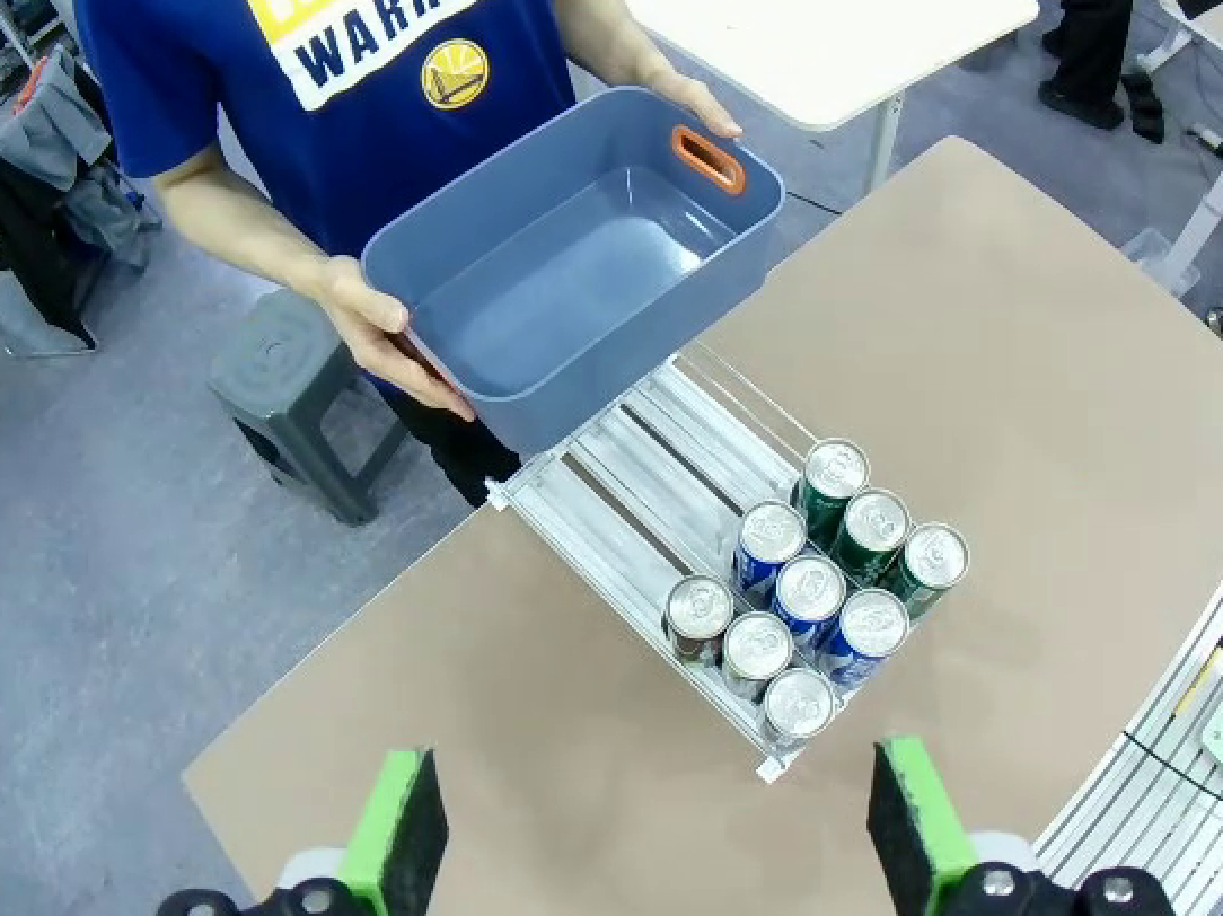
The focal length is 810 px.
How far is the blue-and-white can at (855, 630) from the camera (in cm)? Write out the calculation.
Actual size ≈ 4.5 cm
Endpoints: (840, 615), (883, 658)
Size in the image = √((883 − 840)² + (658 − 615)²) = 61 px
Distance = focal length × actual size / size in the image = 810 × 4.5 / 61 = 59.8 cm
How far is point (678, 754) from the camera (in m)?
0.69
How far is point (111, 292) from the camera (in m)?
2.09
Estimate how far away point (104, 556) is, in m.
1.75
